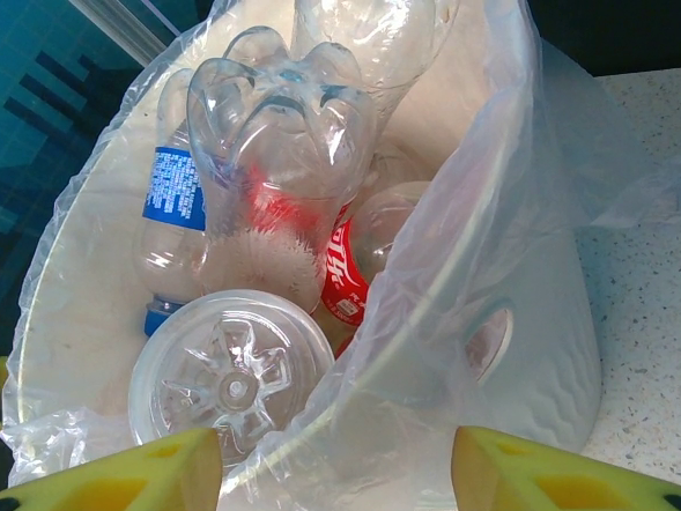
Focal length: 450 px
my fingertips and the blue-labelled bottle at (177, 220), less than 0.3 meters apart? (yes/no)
Yes.

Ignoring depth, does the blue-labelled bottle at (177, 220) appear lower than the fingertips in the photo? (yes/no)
No.

